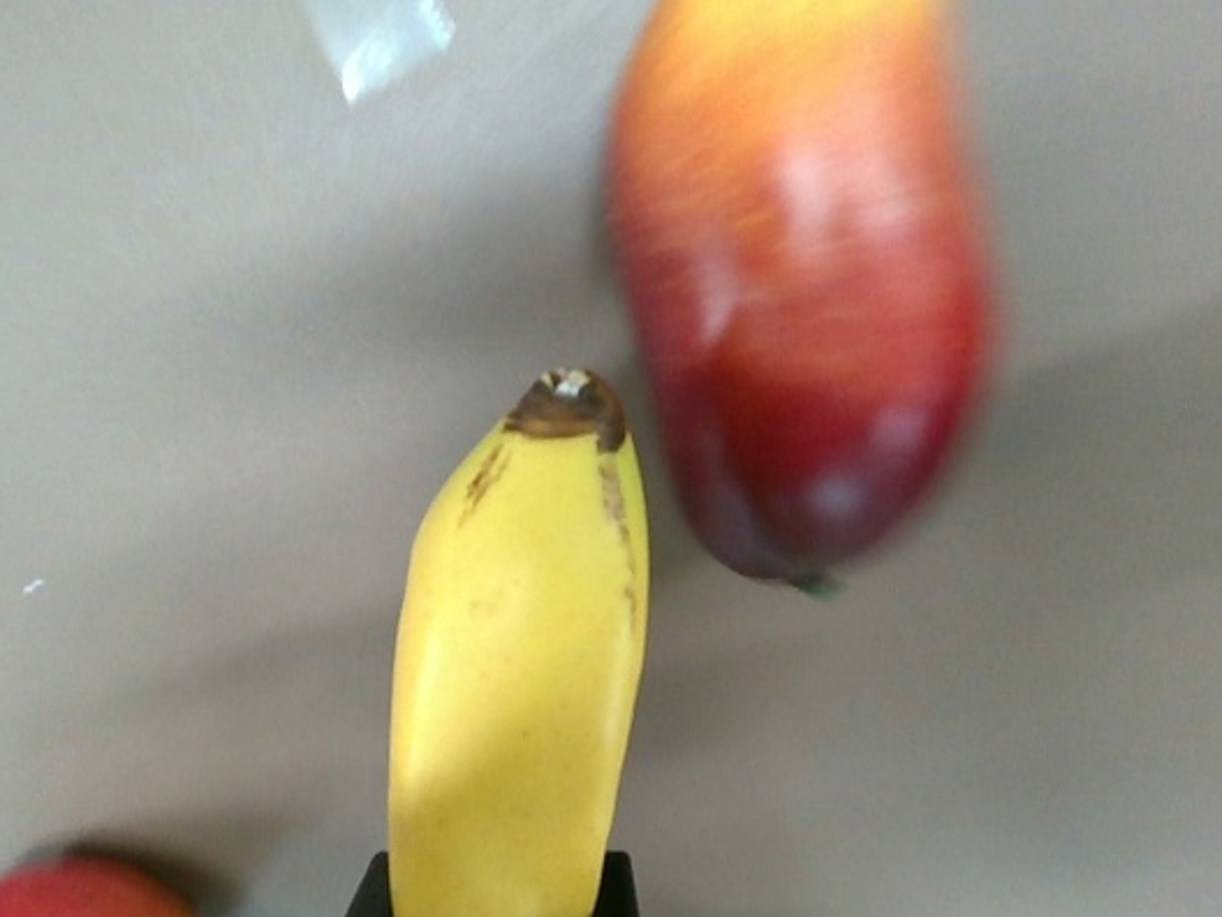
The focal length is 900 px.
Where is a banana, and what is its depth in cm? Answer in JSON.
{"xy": [521, 626], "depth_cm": 12.1}
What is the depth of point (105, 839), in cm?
25.3
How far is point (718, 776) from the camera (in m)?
0.237
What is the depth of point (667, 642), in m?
0.222
